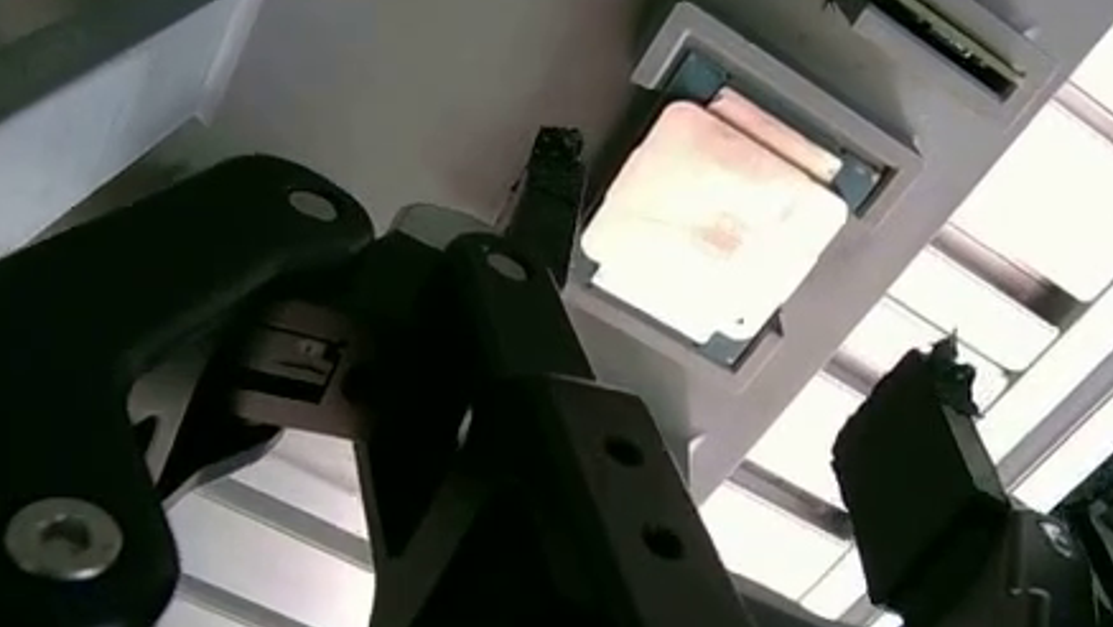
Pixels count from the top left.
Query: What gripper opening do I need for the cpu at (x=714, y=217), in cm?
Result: 4.2 cm
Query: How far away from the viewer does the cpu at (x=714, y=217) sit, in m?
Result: 0.199 m
